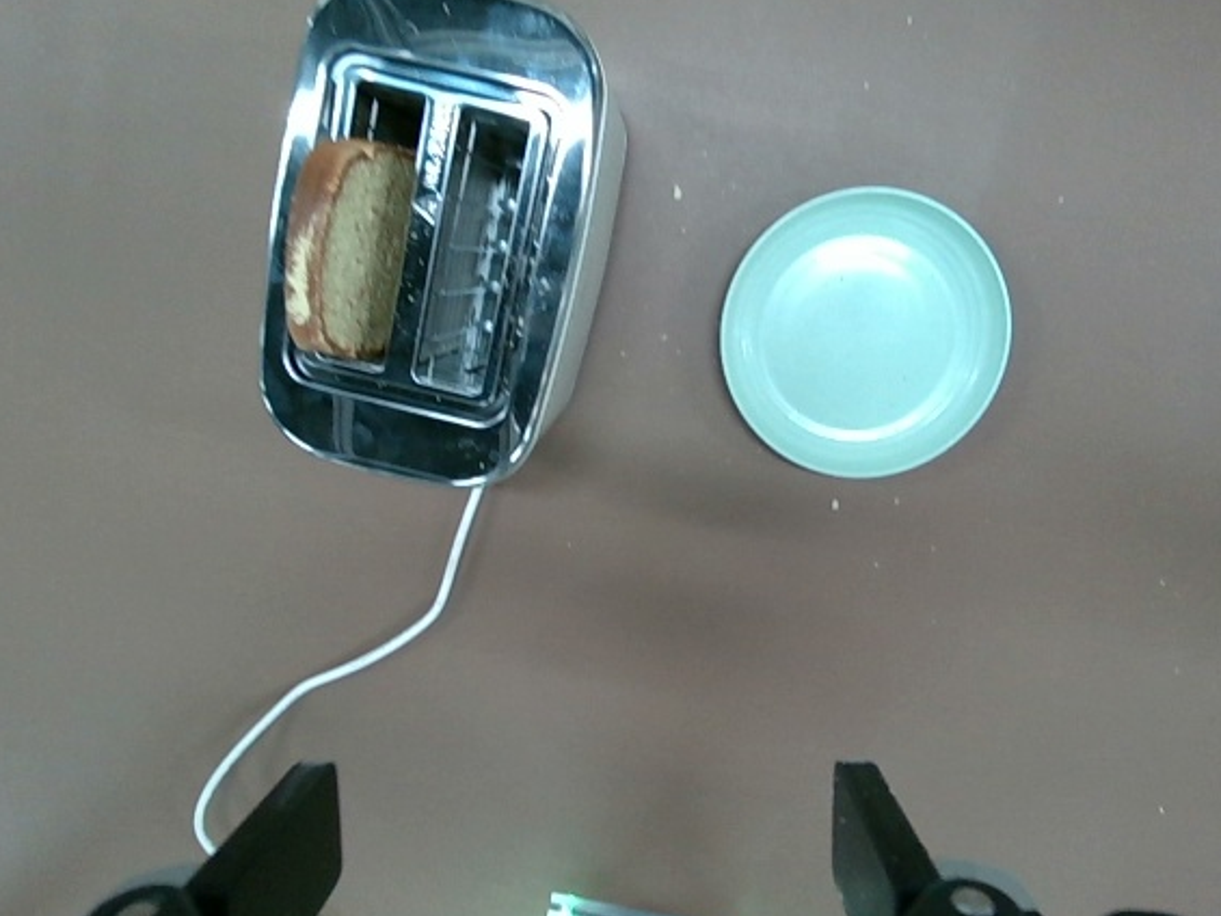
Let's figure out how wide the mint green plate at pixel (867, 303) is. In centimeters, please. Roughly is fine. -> Roughly 20 centimeters.
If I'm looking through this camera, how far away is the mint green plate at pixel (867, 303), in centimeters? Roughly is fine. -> It's roughly 59 centimeters from the lens.
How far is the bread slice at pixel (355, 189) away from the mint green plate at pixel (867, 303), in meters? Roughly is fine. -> I get 0.35 meters.
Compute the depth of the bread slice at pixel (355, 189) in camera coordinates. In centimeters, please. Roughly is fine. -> Approximately 39 centimeters.
